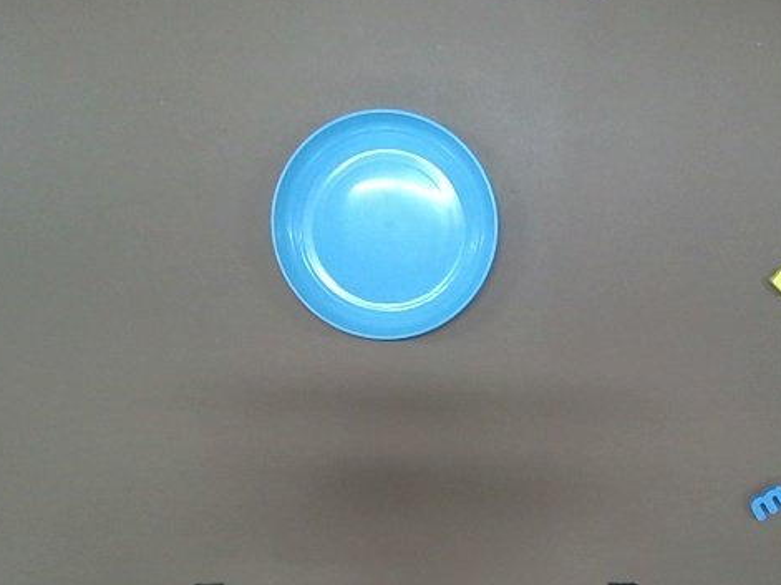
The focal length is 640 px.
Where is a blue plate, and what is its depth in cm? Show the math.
Location: (385, 214)
Endpoints: (384, 110), (384, 338)
Span in the image = 338 - 110 = 228 px
Real span ~ 19.7 cm
Distance from the camera = focal length * real span / span in the image = 640 * 19.7 / 228 = 55.3 cm
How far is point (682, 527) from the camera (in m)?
0.637
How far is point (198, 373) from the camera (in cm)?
59.8
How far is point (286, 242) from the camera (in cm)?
56.0
